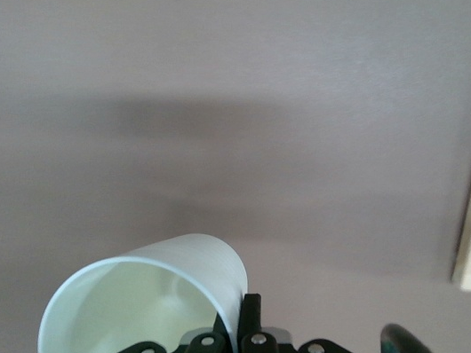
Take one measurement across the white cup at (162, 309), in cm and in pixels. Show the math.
True span ≈ 7.6 cm
Edge pixels: (45, 311), (239, 309)
Span in the image = √((239 − 45)² + (311 − 309)²) = 194 px
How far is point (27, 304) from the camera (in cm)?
33.0
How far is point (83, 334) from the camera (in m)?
0.159
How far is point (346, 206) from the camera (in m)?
0.294
